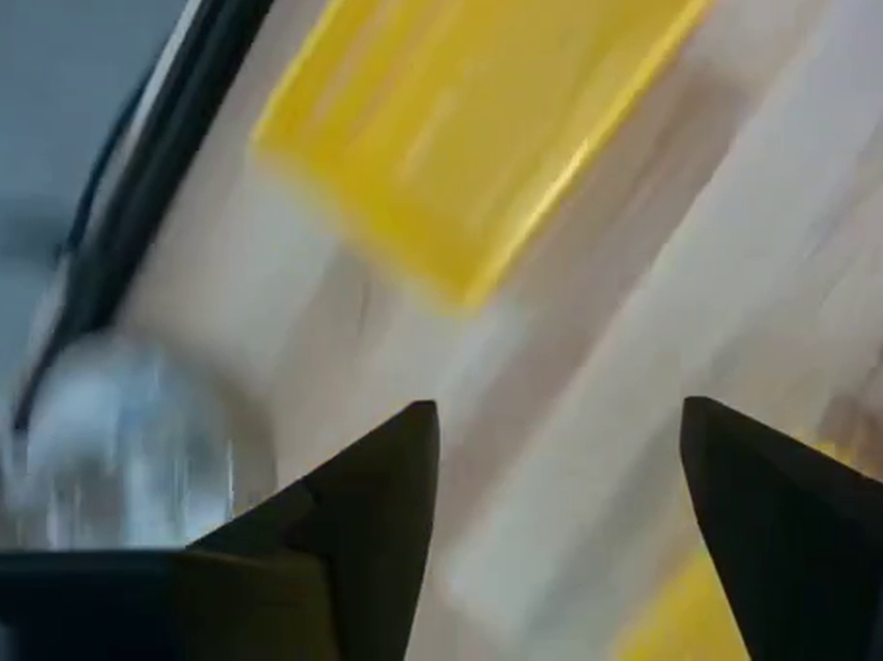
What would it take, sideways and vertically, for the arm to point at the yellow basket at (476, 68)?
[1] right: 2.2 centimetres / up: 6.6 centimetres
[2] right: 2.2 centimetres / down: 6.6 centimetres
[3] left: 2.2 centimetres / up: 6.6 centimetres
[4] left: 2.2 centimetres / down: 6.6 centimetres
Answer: 3
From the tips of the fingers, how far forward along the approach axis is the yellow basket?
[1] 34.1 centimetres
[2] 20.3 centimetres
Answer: 2
